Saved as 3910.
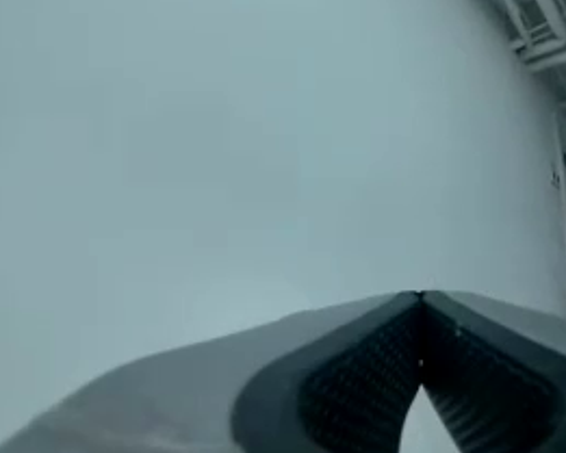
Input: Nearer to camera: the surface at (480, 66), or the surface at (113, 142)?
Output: the surface at (113, 142)
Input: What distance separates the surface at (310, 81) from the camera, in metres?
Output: 0.637 metres
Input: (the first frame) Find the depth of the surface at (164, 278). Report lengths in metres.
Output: 0.495 metres
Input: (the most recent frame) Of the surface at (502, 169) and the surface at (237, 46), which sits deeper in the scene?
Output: the surface at (502, 169)
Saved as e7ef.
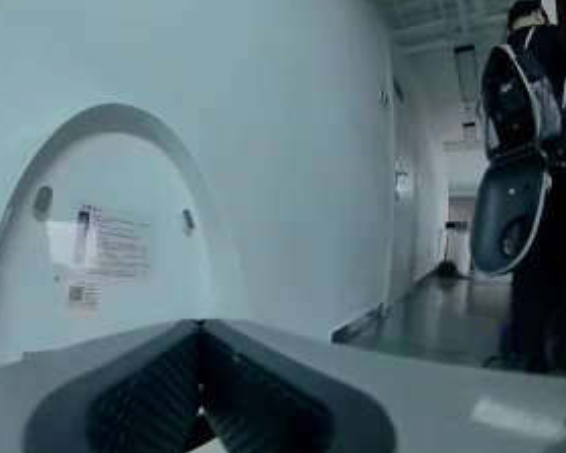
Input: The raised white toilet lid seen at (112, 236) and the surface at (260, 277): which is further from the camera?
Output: the surface at (260, 277)
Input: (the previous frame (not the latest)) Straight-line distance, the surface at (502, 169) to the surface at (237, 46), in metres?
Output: 1.149 metres
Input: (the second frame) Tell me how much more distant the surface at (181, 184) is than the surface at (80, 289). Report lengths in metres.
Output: 0.177 metres
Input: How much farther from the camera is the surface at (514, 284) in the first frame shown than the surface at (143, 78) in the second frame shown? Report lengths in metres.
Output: 0.620 metres
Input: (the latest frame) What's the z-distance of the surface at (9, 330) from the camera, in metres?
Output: 0.279 metres
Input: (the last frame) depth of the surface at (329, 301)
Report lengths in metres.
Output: 1.320 metres
